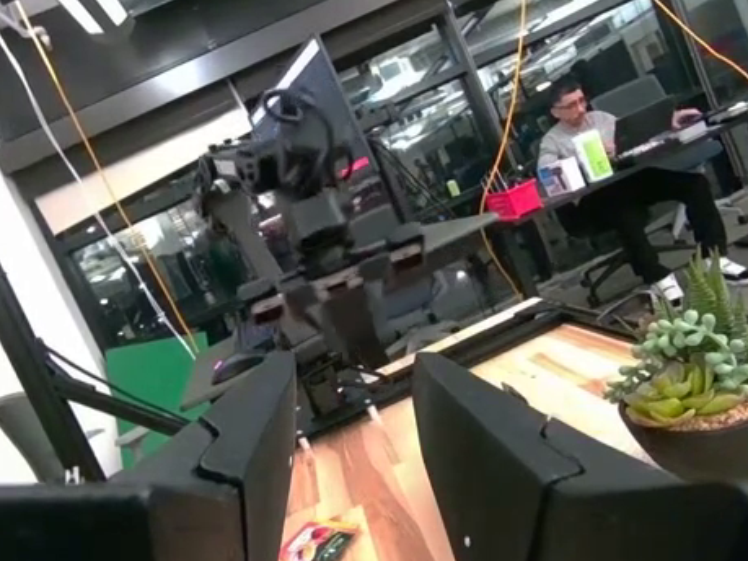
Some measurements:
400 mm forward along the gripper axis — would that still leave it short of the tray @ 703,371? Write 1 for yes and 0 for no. 0
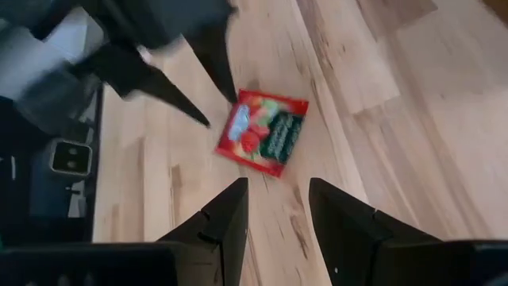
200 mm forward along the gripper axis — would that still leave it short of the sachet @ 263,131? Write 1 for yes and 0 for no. 0
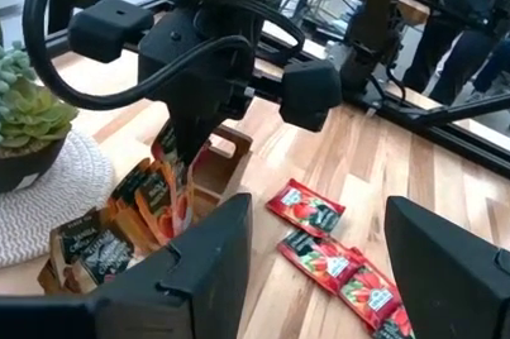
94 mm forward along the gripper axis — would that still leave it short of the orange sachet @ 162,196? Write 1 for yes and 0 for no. 1
